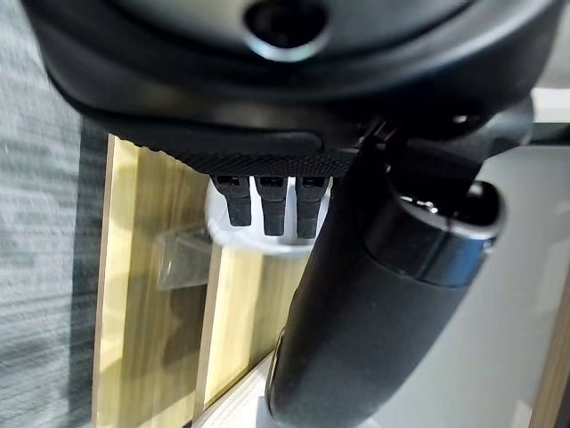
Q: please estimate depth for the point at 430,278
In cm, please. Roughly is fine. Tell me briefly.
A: Relative to the camera, the point at 430,278 sits at a depth of 5 cm.
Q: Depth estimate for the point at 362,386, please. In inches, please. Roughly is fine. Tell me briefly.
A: The point at 362,386 is at a depth of 3 in.
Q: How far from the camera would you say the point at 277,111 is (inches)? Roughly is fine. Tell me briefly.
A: The estimated depth of the point at 277,111 from the camera is 2 in.
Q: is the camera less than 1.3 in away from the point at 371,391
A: No
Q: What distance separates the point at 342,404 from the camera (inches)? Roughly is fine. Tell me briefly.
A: From the lens, the point at 342,404 is about 3 in away.
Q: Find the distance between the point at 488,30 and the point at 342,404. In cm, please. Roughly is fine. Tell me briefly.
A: The point at 488,30 and the point at 342,404 are 9 cm apart.
